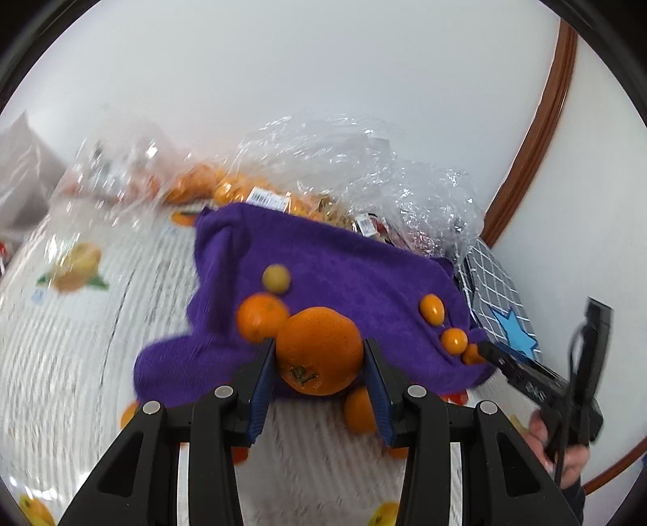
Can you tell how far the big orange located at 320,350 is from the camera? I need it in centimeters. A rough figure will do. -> That's 10 cm.
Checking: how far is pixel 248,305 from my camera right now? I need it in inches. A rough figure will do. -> The camera is 7 in from pixel 248,305.
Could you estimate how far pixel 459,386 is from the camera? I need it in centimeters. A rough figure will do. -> The camera is 22 cm from pixel 459,386.
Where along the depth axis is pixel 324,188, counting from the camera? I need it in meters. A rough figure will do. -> That's 0.38 m.
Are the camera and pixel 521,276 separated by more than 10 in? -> yep
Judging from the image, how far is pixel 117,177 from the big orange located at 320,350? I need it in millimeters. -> My estimate is 286 mm.
